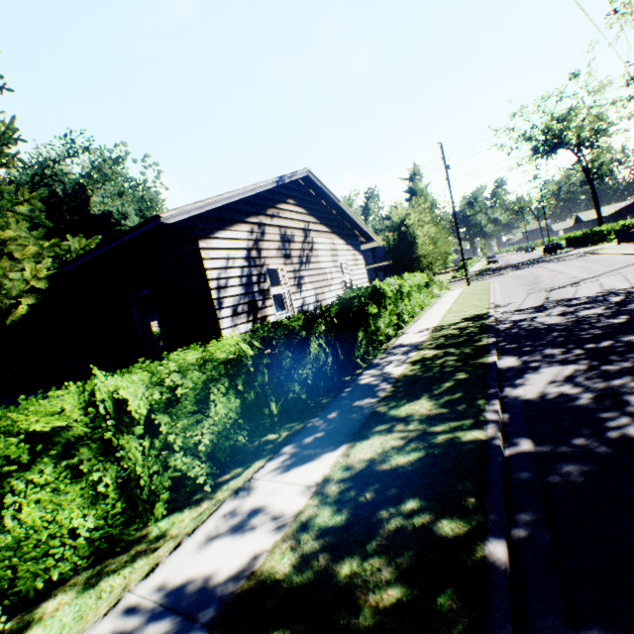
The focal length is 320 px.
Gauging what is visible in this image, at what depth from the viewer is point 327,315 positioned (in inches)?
333

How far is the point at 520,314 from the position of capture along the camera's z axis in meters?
11.8

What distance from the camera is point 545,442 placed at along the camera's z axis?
407 centimetres

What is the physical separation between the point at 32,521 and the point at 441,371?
7.02 meters

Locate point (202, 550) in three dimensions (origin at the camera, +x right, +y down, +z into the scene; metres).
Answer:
(-1.24, 2.53, 3.43)

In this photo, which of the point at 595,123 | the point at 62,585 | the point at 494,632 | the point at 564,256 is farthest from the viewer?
the point at 595,123

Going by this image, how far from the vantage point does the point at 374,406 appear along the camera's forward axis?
20.3 feet

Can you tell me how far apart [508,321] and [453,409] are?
7500 mm

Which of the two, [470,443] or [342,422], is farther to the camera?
[342,422]

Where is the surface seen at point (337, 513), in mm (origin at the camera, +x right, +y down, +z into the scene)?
(224, 2170, 3498)

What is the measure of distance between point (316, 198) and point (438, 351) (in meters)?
7.46

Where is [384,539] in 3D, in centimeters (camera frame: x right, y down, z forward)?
(64, 211, 301)

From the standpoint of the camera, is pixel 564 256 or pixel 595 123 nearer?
pixel 564 256

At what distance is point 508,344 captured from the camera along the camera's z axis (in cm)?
855

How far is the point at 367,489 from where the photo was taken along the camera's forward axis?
3.78m

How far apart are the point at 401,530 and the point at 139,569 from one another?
2786 mm

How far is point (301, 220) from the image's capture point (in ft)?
36.7

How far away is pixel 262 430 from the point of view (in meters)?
5.63

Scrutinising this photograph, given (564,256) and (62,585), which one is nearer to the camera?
(62,585)

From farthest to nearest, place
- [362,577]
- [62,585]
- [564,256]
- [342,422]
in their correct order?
[564,256], [342,422], [62,585], [362,577]

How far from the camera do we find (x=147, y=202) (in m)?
33.4

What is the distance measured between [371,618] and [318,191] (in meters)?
12.2

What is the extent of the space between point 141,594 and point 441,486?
10.5 feet
